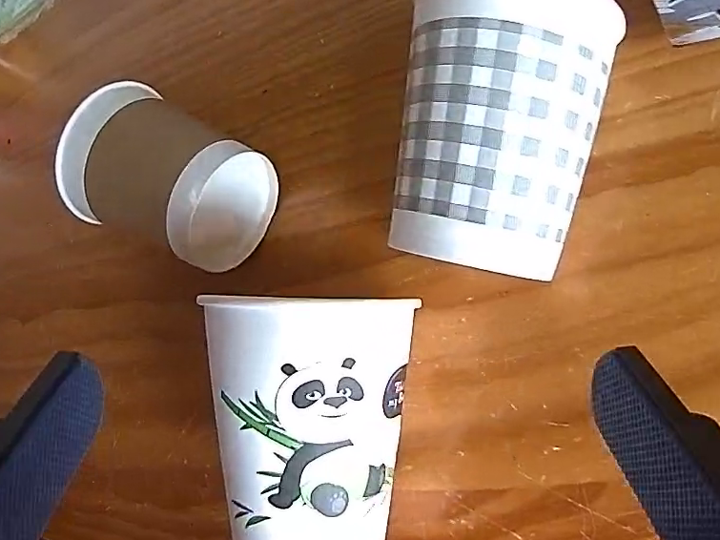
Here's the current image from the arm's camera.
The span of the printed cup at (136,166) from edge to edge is 5.2 cm.
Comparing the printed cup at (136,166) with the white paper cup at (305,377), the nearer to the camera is the white paper cup.
